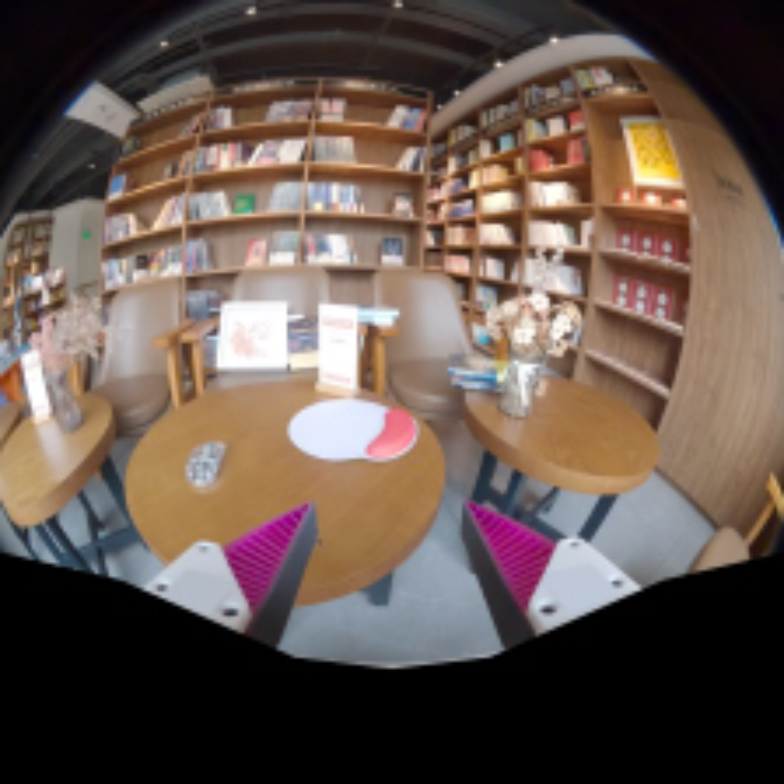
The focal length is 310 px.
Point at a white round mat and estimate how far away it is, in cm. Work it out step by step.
Location: (344, 428)
Edge pixels: (288, 430), (418, 430)
Size in pixels = 418 - 288 = 130 px
Actual size ≈ 25.2 cm
Depth = focal length × actual size / size in pixels = 310 × 25.2 / 130 = 60.1 cm
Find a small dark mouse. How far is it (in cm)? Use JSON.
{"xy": [204, 463], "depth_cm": 41.9}
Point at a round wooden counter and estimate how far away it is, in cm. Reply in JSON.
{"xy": [246, 491], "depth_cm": 40.3}
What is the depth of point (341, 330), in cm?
69.0
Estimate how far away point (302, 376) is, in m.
1.11
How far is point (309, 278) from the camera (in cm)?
127.3
